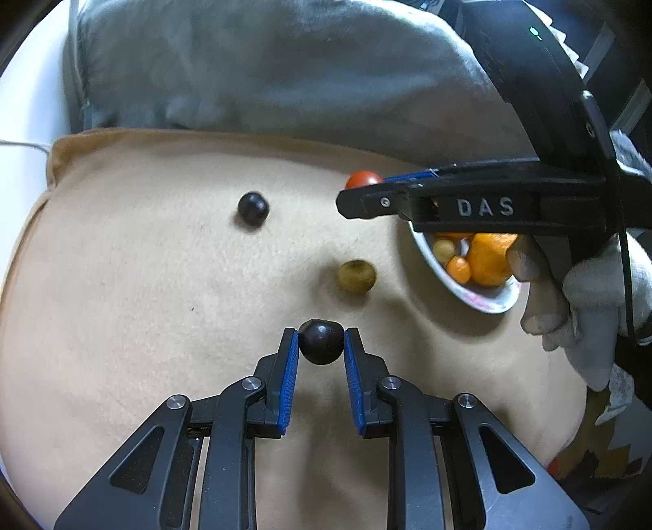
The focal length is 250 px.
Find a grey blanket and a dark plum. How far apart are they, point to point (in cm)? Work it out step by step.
Grey blanket: at (265, 72), depth ≈ 17.0 cm
Dark plum: at (320, 340), depth ≈ 11.2 cm
Difference across the image ≈ 21.6 cm
Depth difference = 17.0 - 11.2 = 5.8 cm
Total distance = √(difference across the image² + depth difference²) = √(21.6² + 5.8²) = 22.4 cm
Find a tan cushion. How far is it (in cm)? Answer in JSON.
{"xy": [122, 285], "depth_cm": 14.6}
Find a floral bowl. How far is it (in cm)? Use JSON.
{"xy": [485, 302], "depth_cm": 20.5}
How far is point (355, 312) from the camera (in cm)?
19.3
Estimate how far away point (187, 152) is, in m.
0.217
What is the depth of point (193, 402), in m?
0.067
